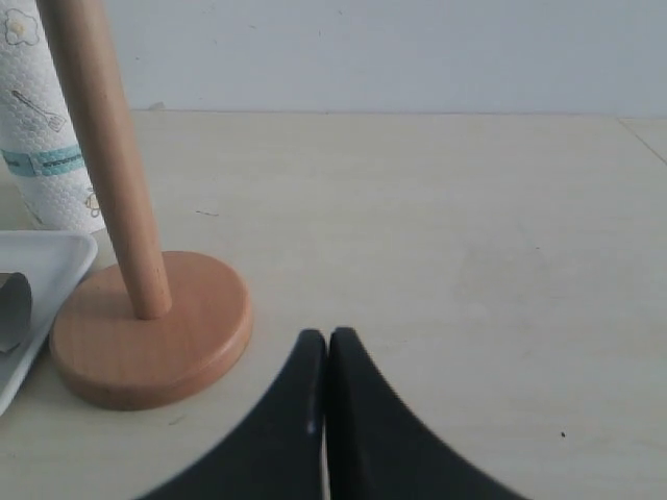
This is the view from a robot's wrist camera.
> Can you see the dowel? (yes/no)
Yes.
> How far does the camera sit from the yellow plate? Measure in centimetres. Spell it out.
No yellow plate visible.
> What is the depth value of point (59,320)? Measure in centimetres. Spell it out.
Thirty-four centimetres.
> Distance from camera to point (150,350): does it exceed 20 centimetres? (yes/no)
Yes.
